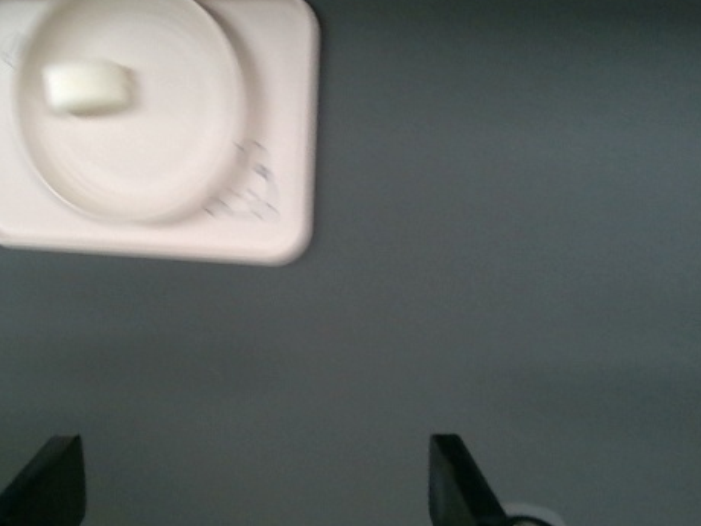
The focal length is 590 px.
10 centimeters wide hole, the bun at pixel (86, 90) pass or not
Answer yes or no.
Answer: Yes
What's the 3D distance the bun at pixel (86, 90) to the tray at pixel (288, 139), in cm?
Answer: 17.2 centimeters
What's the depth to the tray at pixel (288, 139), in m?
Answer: 0.490 meters
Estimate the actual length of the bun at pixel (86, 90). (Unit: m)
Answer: 0.073 meters
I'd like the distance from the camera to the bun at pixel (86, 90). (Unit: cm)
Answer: 48.4 centimeters
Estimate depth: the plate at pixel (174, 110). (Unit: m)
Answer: 0.500 meters
